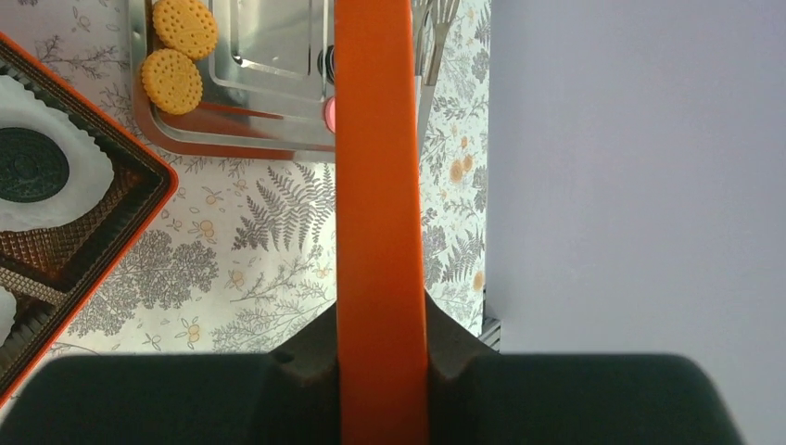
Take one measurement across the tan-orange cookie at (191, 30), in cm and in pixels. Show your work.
Physical size ≈ 4.6 cm
Endpoints: (156, 30), (217, 30)
Apparent size = 217 - 156 = 61 px
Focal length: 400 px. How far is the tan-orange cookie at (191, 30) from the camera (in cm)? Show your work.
Distance from the camera = focal length * physical size / apparent size = 400 * 4.6 / 61 = 30.2 cm
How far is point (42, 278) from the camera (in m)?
0.250
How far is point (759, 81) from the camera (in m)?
0.557
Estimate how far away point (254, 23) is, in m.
0.372
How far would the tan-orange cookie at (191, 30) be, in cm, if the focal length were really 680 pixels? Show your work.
Distance from the camera = focal length * physical size / apparent size = 680 * 4.6 / 61 = 51.3 cm
